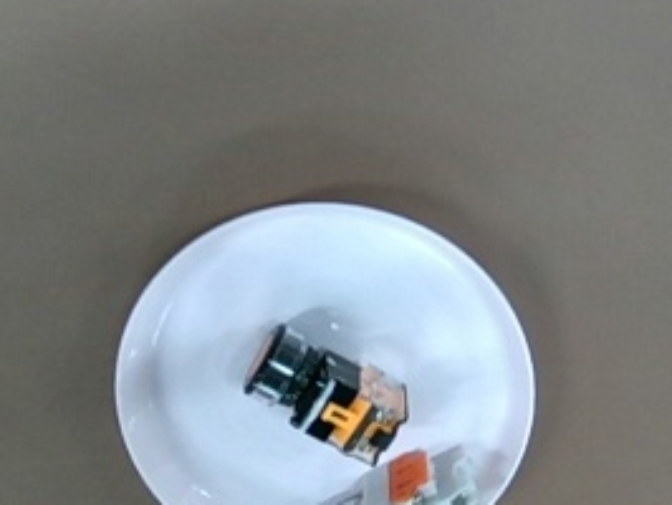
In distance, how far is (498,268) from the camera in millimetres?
428

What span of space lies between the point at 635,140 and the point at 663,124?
0.01 meters

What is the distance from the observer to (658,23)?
389 millimetres

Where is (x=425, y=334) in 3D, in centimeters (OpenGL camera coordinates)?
(4.1, -3.7, -43.6)

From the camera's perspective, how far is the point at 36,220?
17.02 inches

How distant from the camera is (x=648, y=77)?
39.6 centimetres

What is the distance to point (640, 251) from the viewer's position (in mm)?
420

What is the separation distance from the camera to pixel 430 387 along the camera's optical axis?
0.45 metres

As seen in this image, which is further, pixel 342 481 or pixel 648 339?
pixel 342 481

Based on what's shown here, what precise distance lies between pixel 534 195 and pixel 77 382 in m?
0.23

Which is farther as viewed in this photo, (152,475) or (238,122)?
(152,475)

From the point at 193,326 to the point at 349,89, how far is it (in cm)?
12.6

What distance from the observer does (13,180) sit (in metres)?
0.43

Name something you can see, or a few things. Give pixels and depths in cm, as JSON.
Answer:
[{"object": "orange switch", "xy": [332, 397], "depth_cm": 41.1}, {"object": "small white plate", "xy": [183, 438], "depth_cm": 45.6}]

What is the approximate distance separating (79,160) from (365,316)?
0.458 ft

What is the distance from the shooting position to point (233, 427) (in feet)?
1.50

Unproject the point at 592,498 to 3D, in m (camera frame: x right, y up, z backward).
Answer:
(0.124, -0.119, -0.463)

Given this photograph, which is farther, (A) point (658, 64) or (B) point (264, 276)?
(B) point (264, 276)
